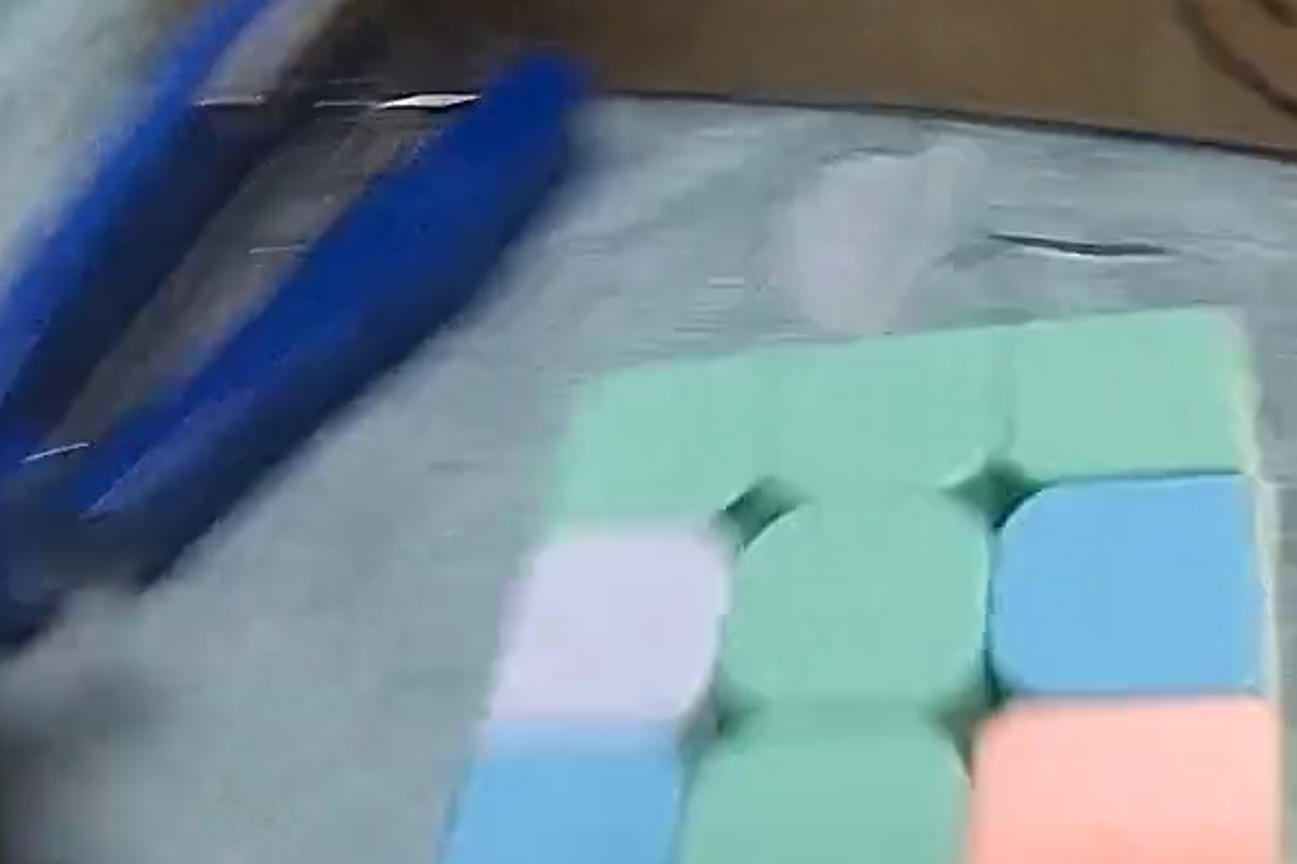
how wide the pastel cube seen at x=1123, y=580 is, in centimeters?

Approx. 2.1 cm

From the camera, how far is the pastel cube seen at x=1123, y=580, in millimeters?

Approx. 100 mm

